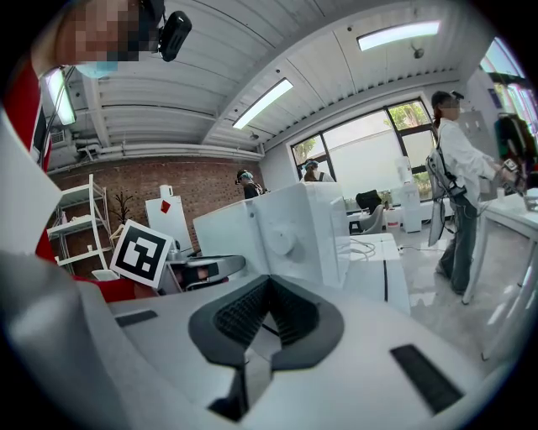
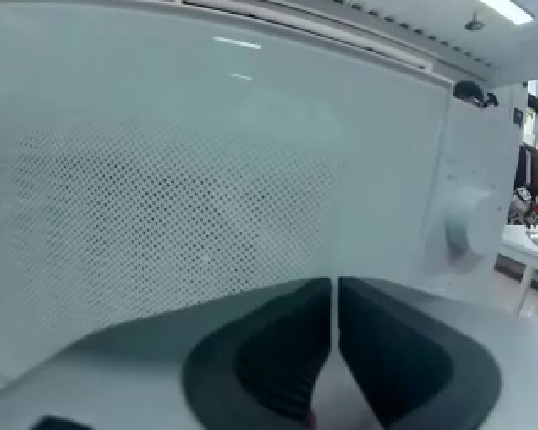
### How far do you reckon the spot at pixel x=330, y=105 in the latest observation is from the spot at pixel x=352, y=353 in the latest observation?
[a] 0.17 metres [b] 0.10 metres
b

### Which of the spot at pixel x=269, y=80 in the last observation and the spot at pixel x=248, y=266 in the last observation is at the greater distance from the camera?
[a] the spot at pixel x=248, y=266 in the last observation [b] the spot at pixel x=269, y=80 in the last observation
a

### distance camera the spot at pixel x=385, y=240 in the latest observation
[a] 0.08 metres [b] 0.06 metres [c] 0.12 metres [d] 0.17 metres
c

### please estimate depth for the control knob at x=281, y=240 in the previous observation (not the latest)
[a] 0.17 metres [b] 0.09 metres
a

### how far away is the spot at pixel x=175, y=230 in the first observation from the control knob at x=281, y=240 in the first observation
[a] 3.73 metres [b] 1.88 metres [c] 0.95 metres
b

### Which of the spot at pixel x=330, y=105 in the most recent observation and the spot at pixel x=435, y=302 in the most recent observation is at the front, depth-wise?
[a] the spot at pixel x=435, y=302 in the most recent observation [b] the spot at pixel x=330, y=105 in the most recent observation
a

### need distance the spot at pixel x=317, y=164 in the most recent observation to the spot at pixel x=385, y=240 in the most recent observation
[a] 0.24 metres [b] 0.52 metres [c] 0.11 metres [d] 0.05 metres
d

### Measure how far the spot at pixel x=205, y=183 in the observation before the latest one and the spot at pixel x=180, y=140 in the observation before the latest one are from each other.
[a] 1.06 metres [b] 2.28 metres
a

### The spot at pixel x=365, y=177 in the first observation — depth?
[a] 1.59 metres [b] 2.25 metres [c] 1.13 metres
b

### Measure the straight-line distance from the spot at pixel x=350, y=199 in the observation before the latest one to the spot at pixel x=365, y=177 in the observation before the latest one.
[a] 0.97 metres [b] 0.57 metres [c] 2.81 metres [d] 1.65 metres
b

